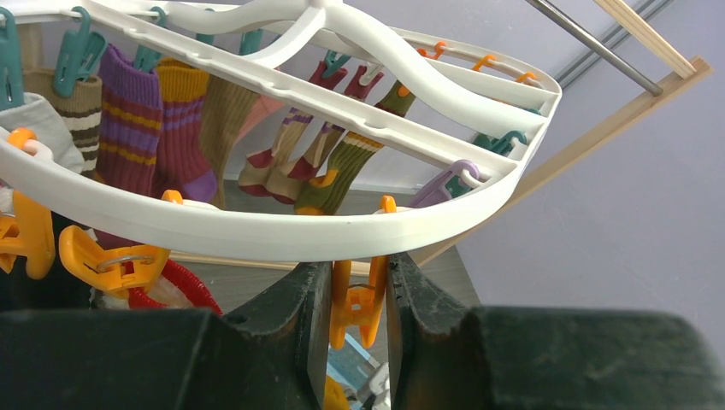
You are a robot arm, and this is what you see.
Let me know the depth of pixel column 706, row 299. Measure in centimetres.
~59.8 cm
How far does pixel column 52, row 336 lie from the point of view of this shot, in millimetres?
~33 mm
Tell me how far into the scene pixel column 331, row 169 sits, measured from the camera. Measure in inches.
~21.6 in
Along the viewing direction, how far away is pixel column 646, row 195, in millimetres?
~671 mm
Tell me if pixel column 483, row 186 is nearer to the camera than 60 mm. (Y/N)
N
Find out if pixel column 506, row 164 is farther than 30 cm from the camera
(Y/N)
N
